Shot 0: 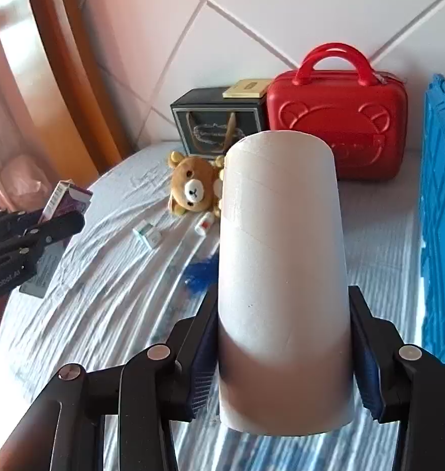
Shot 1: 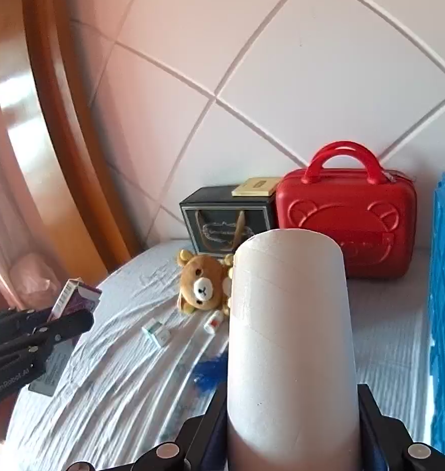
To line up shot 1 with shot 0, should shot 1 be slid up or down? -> Up
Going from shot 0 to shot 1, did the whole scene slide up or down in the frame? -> Down
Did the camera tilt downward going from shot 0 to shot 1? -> No
